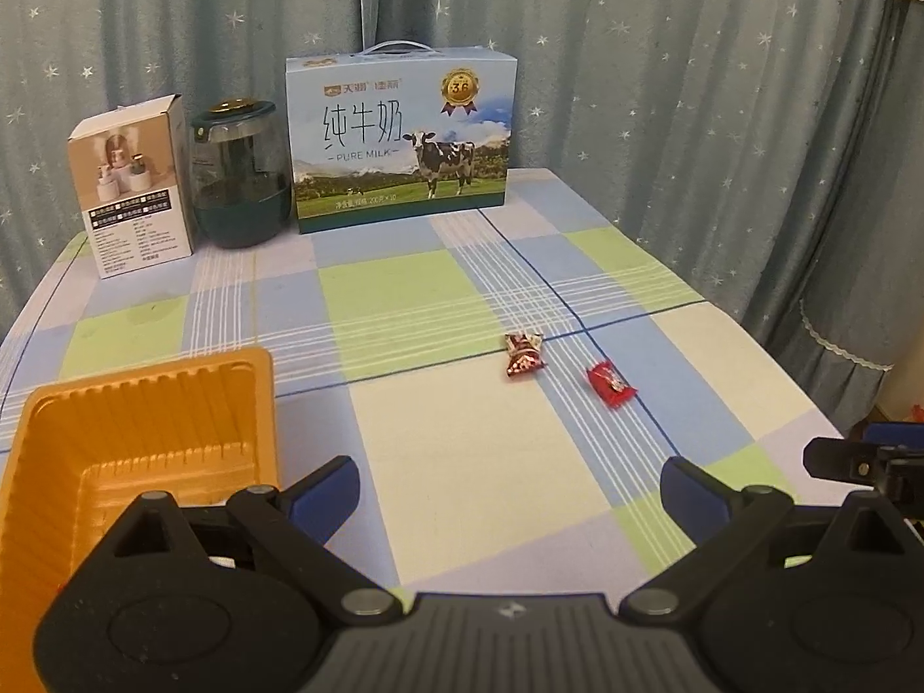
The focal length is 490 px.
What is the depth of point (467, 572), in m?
0.270
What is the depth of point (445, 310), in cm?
46.0
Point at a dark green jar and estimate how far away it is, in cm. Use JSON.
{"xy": [241, 169], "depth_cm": 46.1}
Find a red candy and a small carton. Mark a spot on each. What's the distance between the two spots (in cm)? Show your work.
Red candy: at (609, 385), depth: about 38.7 cm
Small carton: at (129, 157), depth: about 38.7 cm
Difference across the image: about 55.3 cm
Depth difference = 38.7 - 38.7 = 0.0 cm
Total distance = sqrt(difference across the image^2 + depth difference^2) = sqrt(55.3^2 + 0.0^2) = 55.3 cm
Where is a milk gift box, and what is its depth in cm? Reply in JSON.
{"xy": [398, 128], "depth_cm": 52.1}
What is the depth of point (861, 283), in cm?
103.2
